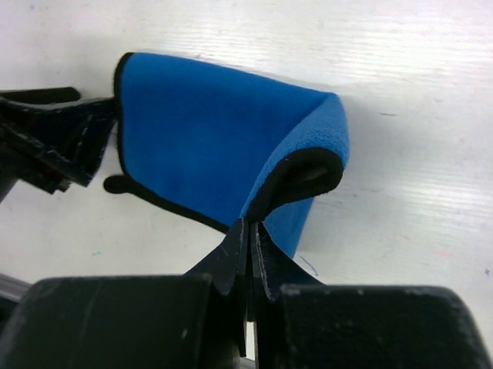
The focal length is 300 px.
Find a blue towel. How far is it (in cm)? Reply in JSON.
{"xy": [221, 144], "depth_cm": 26.0}
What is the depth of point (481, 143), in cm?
20.5
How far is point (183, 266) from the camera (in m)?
0.326
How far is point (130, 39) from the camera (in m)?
0.269
